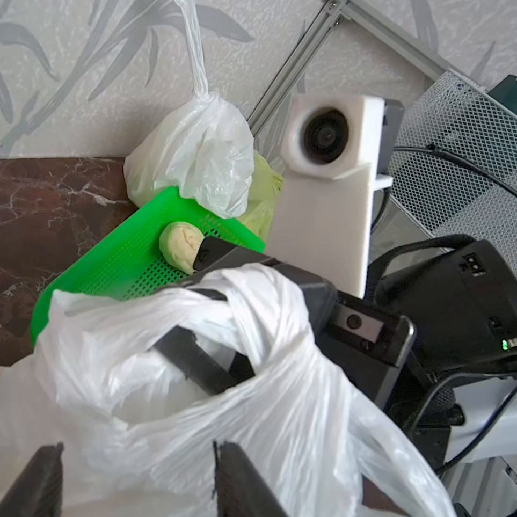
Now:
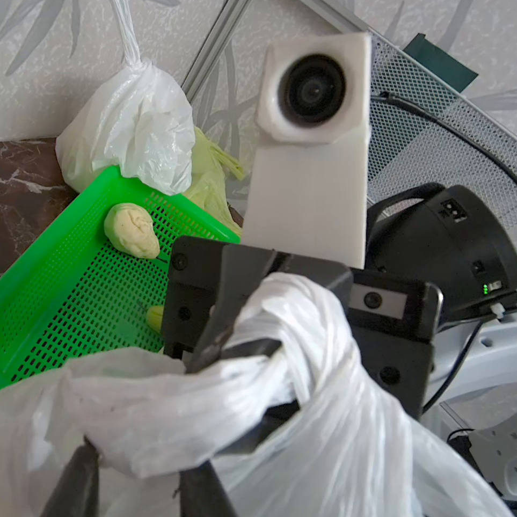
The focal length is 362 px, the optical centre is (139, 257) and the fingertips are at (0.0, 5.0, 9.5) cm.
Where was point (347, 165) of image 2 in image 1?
[352, 200]
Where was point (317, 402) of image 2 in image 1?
[279, 364]
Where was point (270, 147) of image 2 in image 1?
[293, 178]
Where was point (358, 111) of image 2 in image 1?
[354, 156]
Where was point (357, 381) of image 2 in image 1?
[311, 353]
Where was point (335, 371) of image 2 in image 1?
[292, 343]
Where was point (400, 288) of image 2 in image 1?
[379, 316]
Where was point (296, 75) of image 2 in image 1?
[314, 122]
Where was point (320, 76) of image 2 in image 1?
[332, 124]
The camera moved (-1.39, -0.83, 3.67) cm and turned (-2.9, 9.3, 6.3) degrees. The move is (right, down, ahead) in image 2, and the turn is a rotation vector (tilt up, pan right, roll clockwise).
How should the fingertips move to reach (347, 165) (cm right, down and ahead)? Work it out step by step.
Match in image 1: (352, 200)
Lens distortion: small
Corrected for the turn = (352, 200) rotated by (2.9, -9.3, -6.3) degrees = (273, 168)
Disparity in x = 273 - 347 = -74 px
Pixels from centre = 273 - 139 = 134 px
Depth = (focal length × move right - pixels from centre × move ahead) / disparity = (362 × (-1.39) - 134 × 3.67) / (-74) = (-503.18 - 491.78) / (-74) = -994.96 / (-74) = 13.4 cm
Right of the camera ≈ 7.7 cm
Down from the camera ≈ -3.2 cm
From the fingertips = (right, down, depth) - fingertips = (7.7, -3.2, 13.4) - (0.0, 5.0, 9.5) = (7.7, -8.2, 3.9) cm
Between the fingers? no
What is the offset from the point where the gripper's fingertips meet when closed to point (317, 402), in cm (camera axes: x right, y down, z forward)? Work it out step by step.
Match in image 1: (279, 364)
Lens distortion: small
Corrected for the turn = (279, 364) rotated by (2.9, -9.3, -6.3) degrees = (223, 328)
Disparity in x = 223 - 317 = -94 px
Pixels from centre = 223 - 139 = 84 px
Depth = (focal length × move right - pixels from centre × move ahead) / disparity = (362 × (-1.39) - 84 × 3.67) / (-94) = (-503.18 - 308.28) / (-94) = -811.46 / (-94) = 8.6 cm
Right of the camera ≈ 4.2 cm
Down from the camera ≈ 3.2 cm
From the fingertips = (right, down, depth) - fingertips = (4.2, 3.2, 8.6) - (0.0, 5.0, 9.5) = (4.2, -1.8, -0.9) cm
Between the fingers? no
